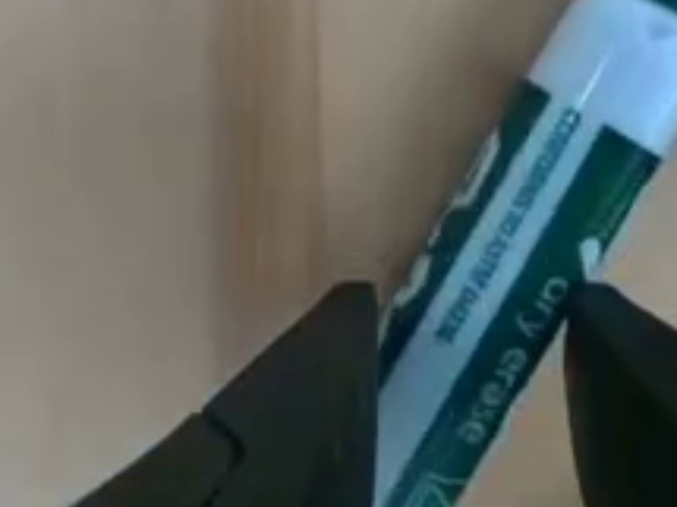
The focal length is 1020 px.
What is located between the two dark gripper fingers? a dry erase marker
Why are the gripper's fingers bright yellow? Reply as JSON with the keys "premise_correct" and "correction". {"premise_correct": false, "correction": "The gripper's fingers are black, not bright yellow."}
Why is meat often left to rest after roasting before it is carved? Resting lets the meat hold on to more of its juices when it is cut.
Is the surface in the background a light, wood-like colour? Yes, the background surface is a light, wood-like tan.
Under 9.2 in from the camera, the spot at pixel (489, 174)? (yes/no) Yes
